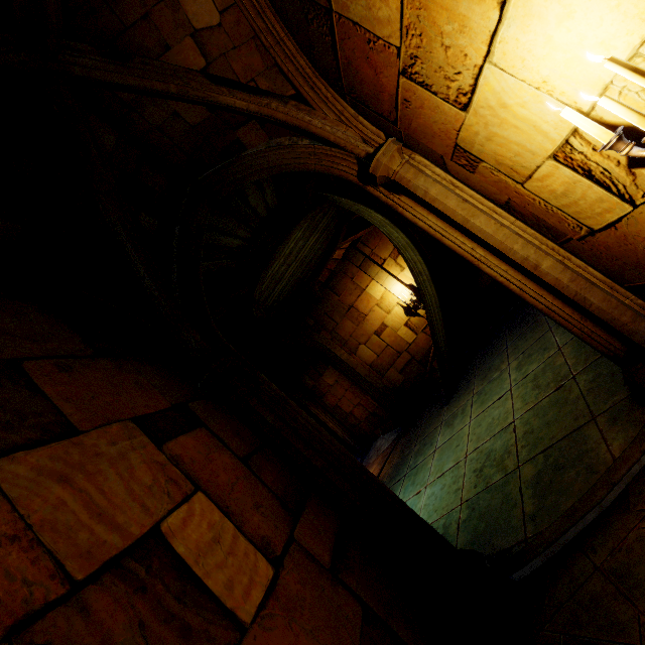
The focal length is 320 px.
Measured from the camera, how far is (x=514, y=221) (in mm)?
3105

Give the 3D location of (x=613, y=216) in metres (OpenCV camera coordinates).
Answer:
(2.05, -0.75, 2.27)

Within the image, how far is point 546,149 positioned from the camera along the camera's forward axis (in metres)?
2.18

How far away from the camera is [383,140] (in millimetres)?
3436

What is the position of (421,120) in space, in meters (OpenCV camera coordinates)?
(0.86, -1.74, 2.78)

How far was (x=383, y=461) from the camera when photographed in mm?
10914

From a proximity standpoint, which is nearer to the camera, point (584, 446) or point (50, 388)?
point (50, 388)

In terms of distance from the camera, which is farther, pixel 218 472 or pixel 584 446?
pixel 584 446

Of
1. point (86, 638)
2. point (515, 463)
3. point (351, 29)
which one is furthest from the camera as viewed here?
point (515, 463)

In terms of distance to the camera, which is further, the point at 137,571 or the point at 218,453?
the point at 218,453

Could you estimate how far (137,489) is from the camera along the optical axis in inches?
76.7

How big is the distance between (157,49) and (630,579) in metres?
5.71

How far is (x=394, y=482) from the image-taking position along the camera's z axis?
818cm

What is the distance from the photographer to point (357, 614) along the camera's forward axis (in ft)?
7.50

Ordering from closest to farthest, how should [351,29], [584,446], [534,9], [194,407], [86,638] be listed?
[86,638]
[534,9]
[351,29]
[194,407]
[584,446]

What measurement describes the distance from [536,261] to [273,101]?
3102 mm

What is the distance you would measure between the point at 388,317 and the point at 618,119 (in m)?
10.4

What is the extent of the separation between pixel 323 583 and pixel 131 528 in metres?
1.41

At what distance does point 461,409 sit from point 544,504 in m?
4.38

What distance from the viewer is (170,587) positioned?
1.61m

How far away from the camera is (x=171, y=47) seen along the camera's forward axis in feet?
9.48

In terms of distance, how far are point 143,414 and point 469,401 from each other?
23.5 ft

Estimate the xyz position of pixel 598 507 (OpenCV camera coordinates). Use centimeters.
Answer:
(251, 168, 294)
